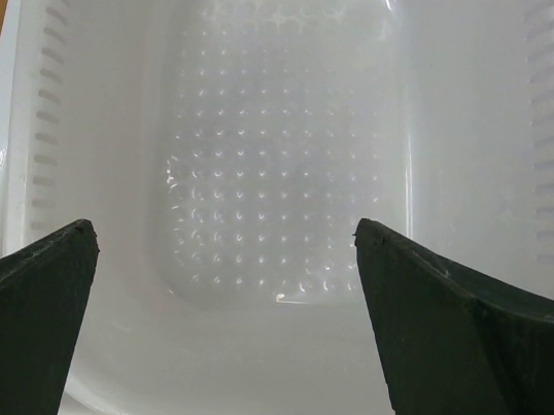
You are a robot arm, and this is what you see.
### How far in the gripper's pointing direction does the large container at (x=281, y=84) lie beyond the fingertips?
22.2 cm or so.

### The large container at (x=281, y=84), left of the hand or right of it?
I'd say right.

